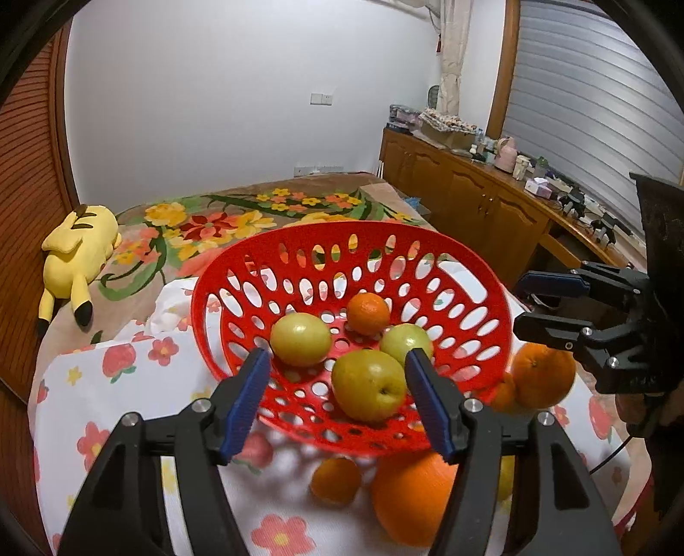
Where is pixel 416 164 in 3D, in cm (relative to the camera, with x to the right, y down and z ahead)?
(55.1, -83.9, 177.8)

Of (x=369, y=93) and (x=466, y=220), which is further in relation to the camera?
(x=369, y=93)

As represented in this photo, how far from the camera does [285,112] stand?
1623mm

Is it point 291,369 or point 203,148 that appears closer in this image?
point 291,369

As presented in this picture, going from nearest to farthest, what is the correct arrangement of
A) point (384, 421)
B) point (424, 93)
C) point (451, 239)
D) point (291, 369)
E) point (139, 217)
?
point (384, 421) → point (291, 369) → point (451, 239) → point (139, 217) → point (424, 93)

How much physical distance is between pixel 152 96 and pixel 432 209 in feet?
6.985

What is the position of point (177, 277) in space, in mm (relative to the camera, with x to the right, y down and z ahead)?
(-498, -5, 693)

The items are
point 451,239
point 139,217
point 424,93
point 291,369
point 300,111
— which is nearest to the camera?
point 291,369

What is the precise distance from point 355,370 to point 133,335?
53.5cm

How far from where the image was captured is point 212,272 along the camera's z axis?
0.183m

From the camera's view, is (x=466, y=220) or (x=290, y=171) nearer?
(x=466, y=220)

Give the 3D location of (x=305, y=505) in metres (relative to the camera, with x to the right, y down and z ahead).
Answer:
(-0.027, 0.168, 0.141)

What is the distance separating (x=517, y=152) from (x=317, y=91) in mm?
1499

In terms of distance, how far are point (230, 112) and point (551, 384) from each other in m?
2.030

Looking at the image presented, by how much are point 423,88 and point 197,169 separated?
2.019 meters

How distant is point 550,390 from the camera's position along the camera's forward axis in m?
0.175

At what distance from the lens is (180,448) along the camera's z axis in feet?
0.166

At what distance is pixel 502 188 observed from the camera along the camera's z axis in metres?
1.193

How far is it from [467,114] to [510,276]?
1333 millimetres

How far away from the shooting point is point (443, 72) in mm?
1494

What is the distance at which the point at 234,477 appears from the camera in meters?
0.148

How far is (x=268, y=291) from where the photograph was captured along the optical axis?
24.7 cm

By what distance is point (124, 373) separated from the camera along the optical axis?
0.189 metres
